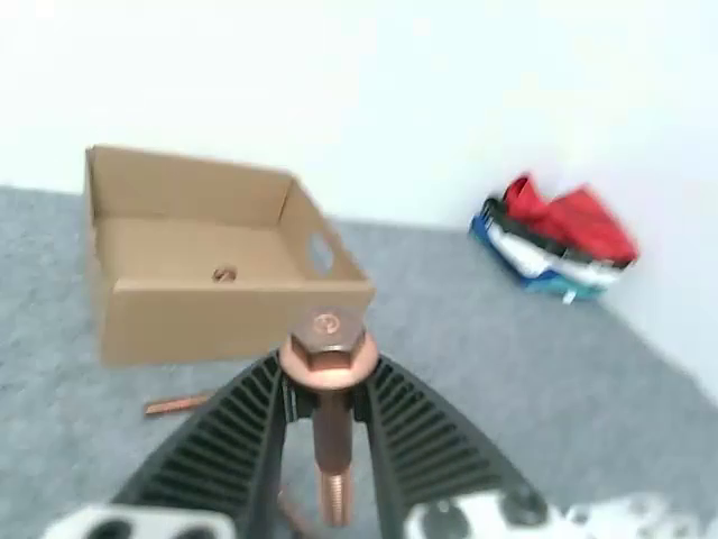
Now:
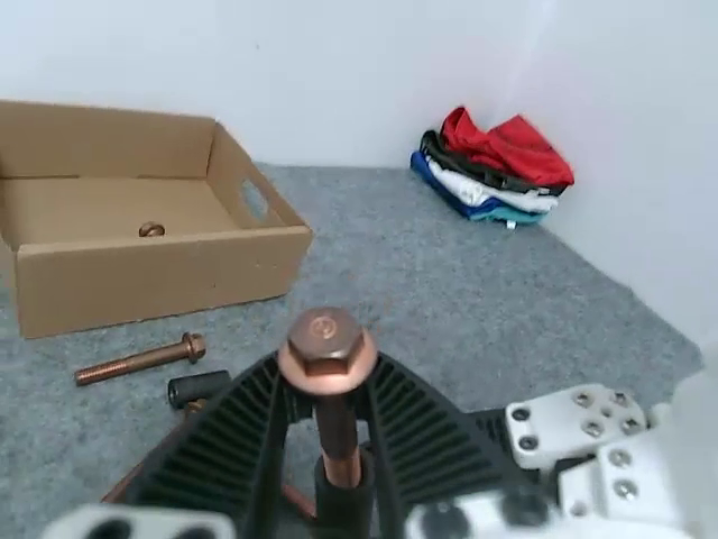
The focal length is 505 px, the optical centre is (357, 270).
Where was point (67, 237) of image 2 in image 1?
[150, 274]
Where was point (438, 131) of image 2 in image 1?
[500, 198]
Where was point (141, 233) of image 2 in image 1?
[215, 276]
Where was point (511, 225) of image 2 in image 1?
[567, 299]
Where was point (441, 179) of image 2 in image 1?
[499, 246]
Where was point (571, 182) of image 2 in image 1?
[635, 257]
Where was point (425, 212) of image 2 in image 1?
[482, 277]
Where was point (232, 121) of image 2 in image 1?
[306, 177]
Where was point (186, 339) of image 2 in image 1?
hidden
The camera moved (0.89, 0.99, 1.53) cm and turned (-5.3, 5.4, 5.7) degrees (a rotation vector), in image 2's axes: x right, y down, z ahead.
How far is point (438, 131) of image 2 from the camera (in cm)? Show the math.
Same point in image 1: (500, 198)
Lens distortion: small
Corrected for the turn = (500, 198) rotated by (5.3, -5.4, -5.7) degrees = (442, 140)
Disparity in y = 140 - 131 = 9 px, too small to triangulate
Depth by eye ~ 73.0 cm
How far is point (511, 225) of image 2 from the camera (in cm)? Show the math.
Same point in image 1: (567, 299)
Lens distortion: small
Corrected for the turn = (567, 299) rotated by (5.3, -5.4, -5.7) degrees = (513, 234)
Disparity in y = 234 - 225 = 9 px, too small to triangulate
Depth by eye ~ 70.6 cm
